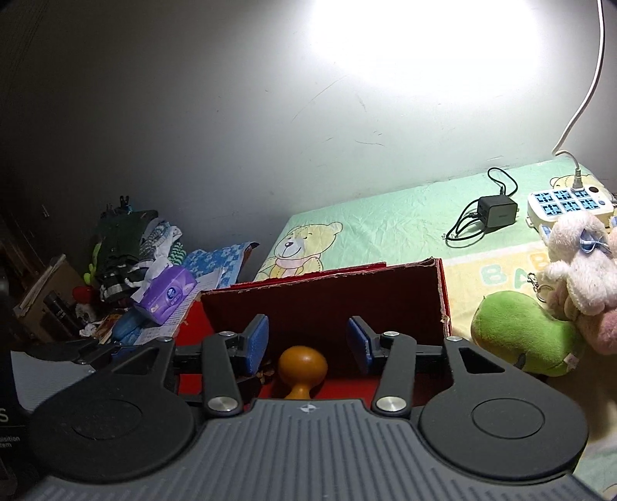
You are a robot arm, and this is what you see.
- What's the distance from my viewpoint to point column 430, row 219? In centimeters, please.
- That's 50.1 centimeters.
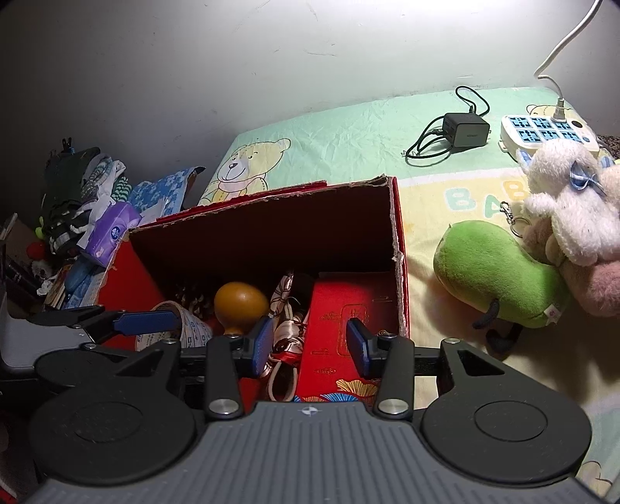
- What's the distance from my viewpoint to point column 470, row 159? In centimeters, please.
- That's 35.2 centimeters.
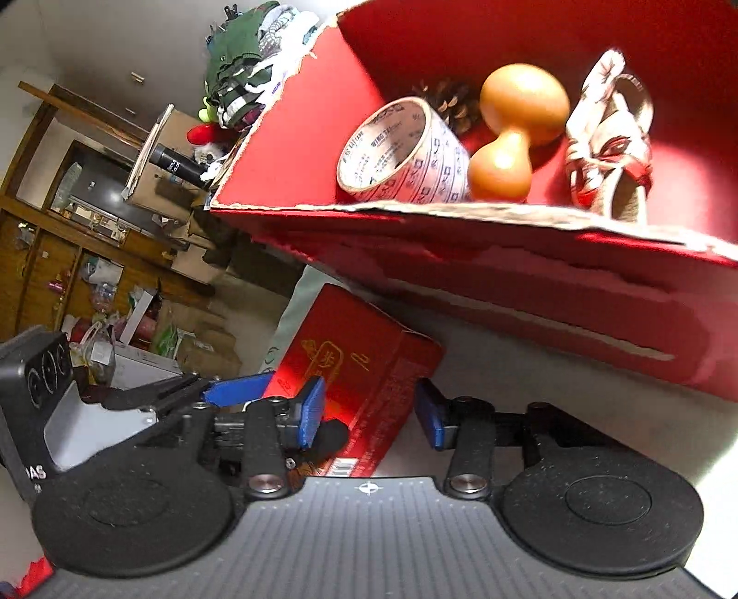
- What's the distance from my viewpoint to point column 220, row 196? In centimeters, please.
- That's 18.7 centimeters.
